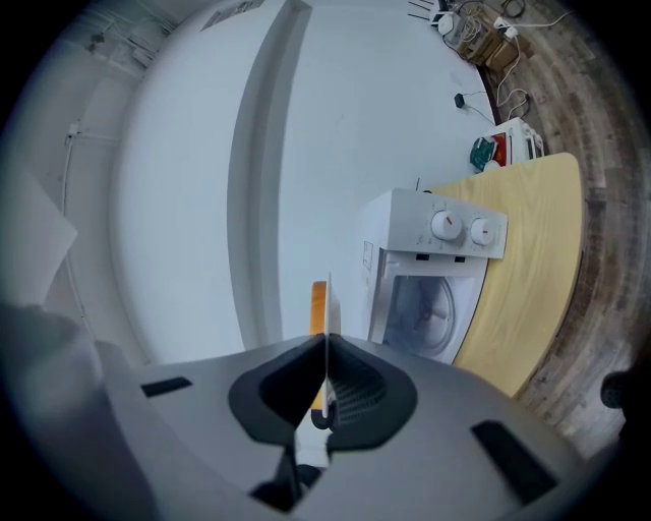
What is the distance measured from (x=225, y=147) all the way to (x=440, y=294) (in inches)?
35.88

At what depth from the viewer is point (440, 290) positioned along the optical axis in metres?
0.327

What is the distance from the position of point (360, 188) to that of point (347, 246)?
0.878 ft

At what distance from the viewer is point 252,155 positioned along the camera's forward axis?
2.110 feet

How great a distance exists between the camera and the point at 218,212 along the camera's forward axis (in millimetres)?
550

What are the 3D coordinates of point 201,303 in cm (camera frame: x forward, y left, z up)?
(67.1, 66.7, -23.9)

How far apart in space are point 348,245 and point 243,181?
58.1cm

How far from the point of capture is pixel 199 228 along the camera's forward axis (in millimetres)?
577

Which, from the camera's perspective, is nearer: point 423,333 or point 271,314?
point 423,333

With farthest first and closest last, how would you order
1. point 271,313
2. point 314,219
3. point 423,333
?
point 271,313
point 314,219
point 423,333

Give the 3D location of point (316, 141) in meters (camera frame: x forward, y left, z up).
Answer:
(0.609, 0.046, 0.541)

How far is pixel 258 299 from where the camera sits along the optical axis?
0.815 metres

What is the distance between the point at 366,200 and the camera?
2.113 ft

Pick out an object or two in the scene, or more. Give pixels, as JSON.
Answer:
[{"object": "plate", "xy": [327, 304]}]

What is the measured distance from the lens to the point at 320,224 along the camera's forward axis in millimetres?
691

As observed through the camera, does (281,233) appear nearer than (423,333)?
No

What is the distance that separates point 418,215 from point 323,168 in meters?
0.589

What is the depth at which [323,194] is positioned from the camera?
661 mm
